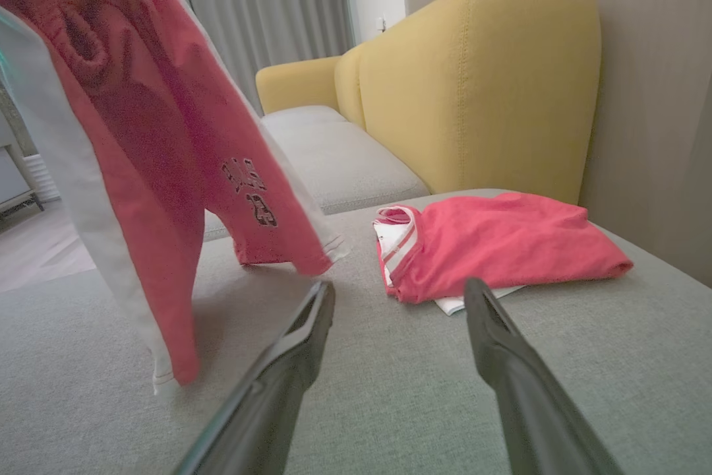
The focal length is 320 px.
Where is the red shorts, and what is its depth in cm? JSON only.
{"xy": [137, 132], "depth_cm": 19.4}
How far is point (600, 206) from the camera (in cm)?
66.7
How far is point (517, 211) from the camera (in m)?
0.341
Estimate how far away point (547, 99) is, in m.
0.571
